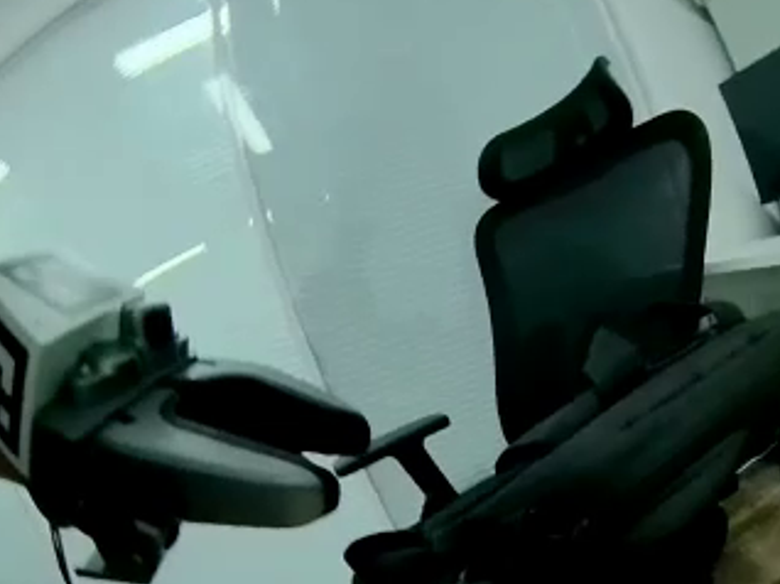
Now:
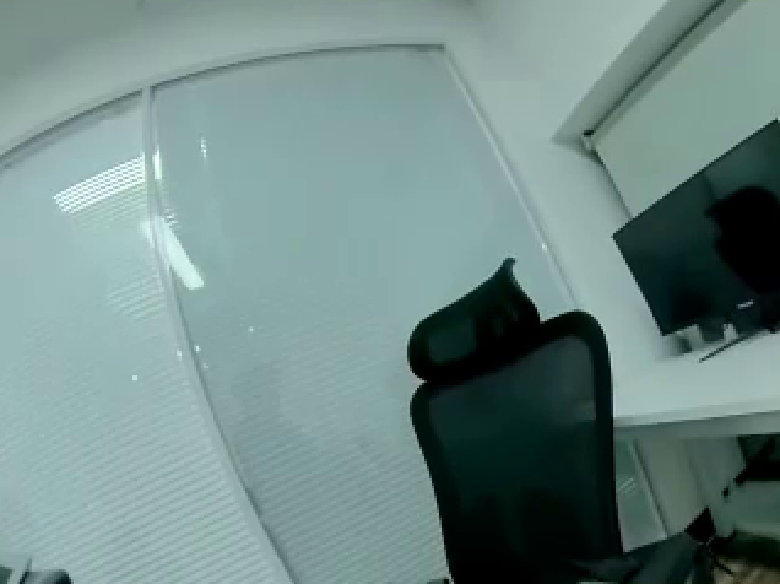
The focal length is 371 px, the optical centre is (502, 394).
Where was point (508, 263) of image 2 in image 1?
[601, 63]
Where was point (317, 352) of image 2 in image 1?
[383, 175]
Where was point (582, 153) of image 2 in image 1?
[691, 8]
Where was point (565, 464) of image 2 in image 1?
[643, 287]
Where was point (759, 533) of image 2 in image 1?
out of view
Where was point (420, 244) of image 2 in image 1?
[502, 74]
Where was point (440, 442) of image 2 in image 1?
[503, 269]
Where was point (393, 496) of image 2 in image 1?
[449, 332]
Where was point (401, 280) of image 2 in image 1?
[478, 109]
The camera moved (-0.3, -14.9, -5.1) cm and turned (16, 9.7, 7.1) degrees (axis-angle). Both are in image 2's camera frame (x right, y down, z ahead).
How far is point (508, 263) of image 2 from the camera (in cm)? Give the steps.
In image 1: (601, 63)
Lens distortion: too large to triangulate
Estimated depth ≈ 67.1 cm
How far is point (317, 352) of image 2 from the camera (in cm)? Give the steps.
In image 1: (383, 175)
Lens distortion: too large to triangulate
Estimated depth ≈ 95.1 cm
